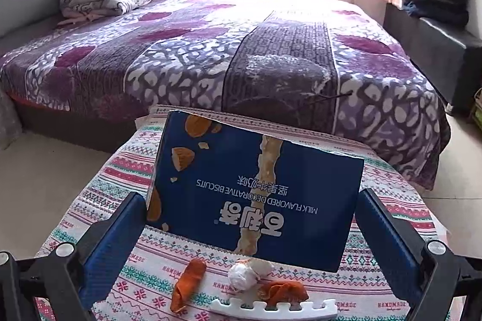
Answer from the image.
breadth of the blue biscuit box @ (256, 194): 0.05 metres
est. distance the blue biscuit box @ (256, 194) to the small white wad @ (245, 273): 0.22 metres
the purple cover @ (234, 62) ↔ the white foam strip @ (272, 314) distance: 0.54 metres
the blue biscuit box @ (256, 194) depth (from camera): 0.11 metres
